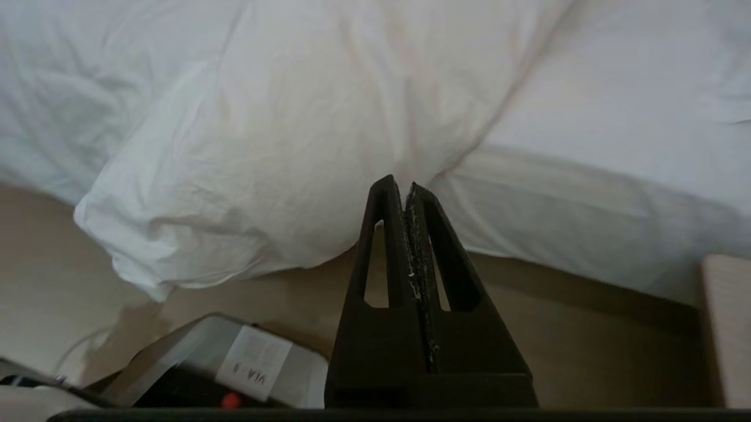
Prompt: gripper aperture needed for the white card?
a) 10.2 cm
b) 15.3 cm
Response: a) 10.2 cm

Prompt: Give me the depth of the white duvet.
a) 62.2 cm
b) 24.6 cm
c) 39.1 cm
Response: c) 39.1 cm

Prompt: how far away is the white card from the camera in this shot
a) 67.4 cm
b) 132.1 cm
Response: a) 67.4 cm

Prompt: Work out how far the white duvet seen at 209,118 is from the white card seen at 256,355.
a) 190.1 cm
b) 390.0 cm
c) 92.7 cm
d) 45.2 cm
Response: d) 45.2 cm

